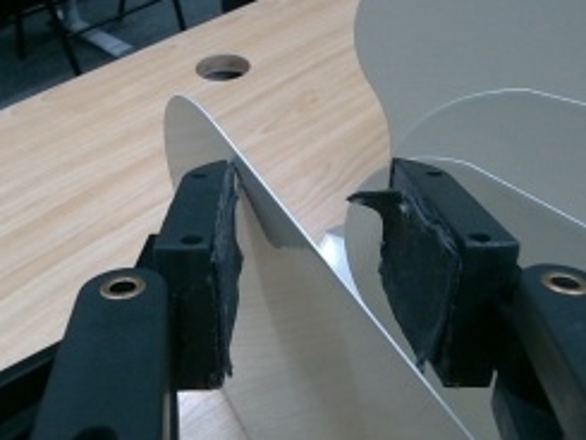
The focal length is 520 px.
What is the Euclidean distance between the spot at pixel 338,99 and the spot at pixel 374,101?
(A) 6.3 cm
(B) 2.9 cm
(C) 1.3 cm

B

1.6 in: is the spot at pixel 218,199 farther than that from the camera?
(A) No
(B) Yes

B

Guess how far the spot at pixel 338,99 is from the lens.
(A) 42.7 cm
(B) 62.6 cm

A

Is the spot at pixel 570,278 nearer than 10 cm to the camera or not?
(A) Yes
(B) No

A

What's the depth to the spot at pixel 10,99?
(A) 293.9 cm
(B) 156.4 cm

B

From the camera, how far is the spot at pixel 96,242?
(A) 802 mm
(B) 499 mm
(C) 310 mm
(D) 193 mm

C

